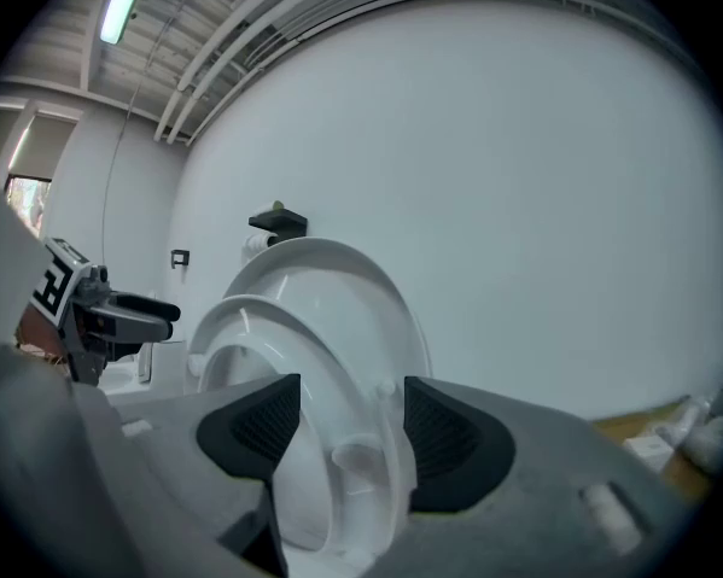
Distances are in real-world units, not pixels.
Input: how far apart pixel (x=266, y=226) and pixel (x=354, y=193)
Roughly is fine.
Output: About 26 cm
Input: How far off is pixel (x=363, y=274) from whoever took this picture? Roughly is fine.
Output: About 21 cm
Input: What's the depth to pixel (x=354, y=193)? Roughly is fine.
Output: About 43 cm
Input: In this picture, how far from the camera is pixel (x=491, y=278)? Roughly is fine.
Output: About 30 cm
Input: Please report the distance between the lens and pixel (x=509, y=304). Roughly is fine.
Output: About 29 cm
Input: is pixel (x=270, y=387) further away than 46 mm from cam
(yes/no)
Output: Yes
